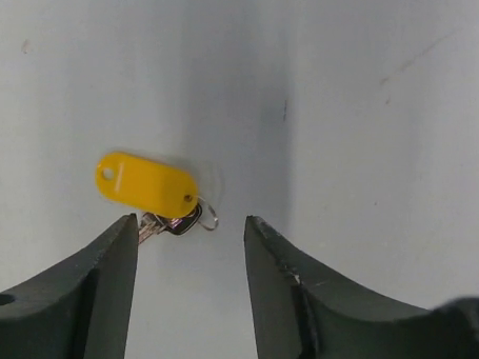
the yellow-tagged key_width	22 millimetres
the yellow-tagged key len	47 millimetres
